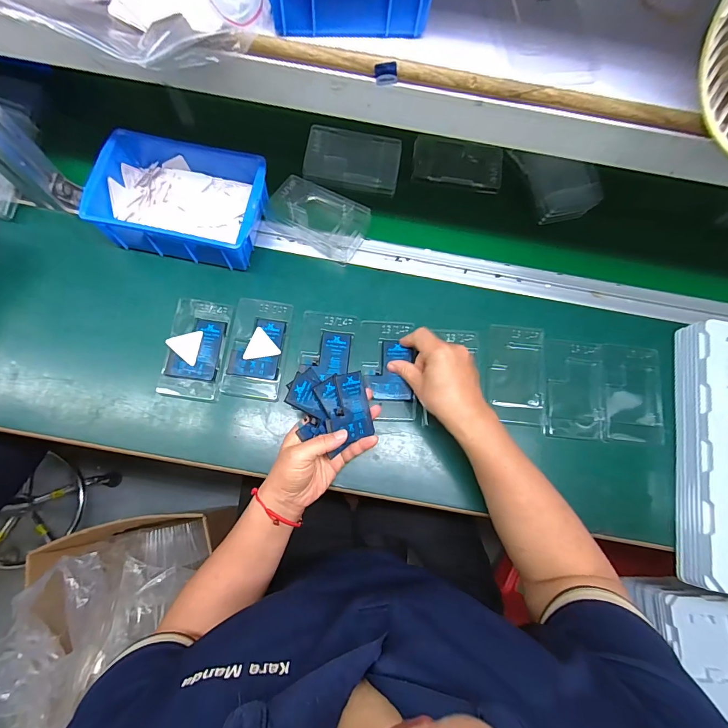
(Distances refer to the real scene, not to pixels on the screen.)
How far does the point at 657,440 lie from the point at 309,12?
0.59 m

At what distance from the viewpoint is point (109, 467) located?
1.07 m

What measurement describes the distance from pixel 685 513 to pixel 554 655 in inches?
12.52

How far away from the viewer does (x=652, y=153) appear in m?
0.35

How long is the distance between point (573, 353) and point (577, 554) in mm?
252

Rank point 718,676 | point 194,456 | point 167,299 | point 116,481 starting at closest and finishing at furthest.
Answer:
point 194,456 < point 167,299 < point 718,676 < point 116,481

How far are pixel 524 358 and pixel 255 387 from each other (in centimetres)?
34.8

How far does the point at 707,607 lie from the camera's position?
567mm

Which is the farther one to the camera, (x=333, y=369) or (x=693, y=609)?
(x=693, y=609)

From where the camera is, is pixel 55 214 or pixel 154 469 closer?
pixel 55 214

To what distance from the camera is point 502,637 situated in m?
0.26

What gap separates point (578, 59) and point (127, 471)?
133.8 cm

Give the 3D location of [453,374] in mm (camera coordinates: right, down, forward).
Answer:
(93, 14, 398)

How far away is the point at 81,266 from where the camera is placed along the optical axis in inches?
20.09

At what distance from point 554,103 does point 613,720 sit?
435 mm

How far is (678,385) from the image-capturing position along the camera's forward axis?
1.637 ft

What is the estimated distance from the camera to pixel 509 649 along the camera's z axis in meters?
0.25

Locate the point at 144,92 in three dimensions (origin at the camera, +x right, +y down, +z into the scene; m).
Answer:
(-0.400, -0.487, 0.697)

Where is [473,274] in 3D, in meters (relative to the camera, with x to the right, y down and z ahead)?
(0.151, -0.122, 0.539)

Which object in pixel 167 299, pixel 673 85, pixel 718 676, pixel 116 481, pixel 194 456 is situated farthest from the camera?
pixel 116 481

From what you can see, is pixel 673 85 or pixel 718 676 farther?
pixel 718 676

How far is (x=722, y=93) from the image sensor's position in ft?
1.02

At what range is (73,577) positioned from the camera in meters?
0.51
